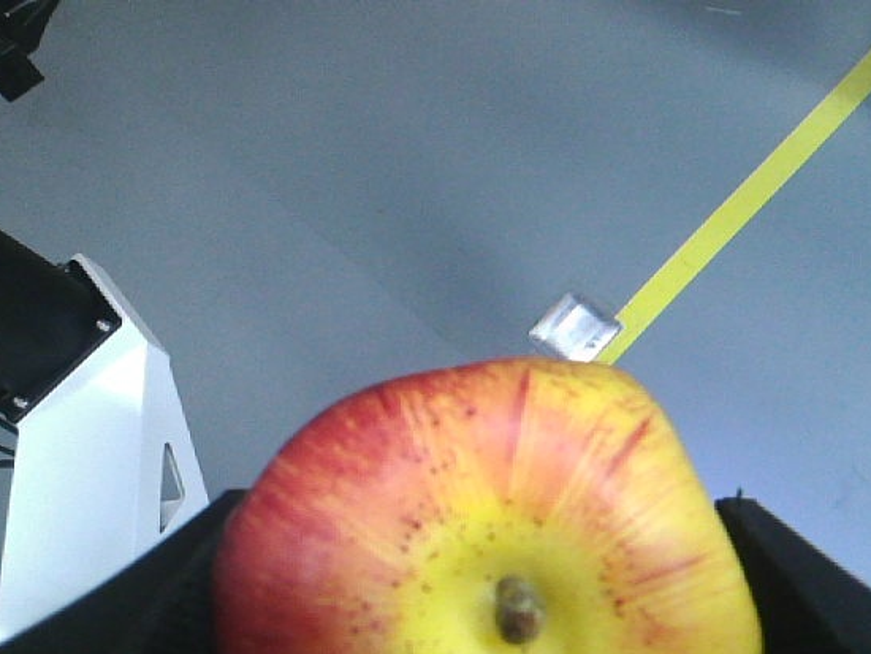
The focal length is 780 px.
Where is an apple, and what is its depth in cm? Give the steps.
Position in the image: (480, 566)
Endpoints: (216, 558), (735, 558)
Apparent size = 735 - 216 = 519 px
Real size ≈ 6.1 cm
Distance from the camera = focal length * real size / apparent size = 780 * 6.1 / 519 = 9.2 cm
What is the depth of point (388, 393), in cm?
9.9
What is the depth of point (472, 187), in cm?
140.1
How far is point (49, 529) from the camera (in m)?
0.418
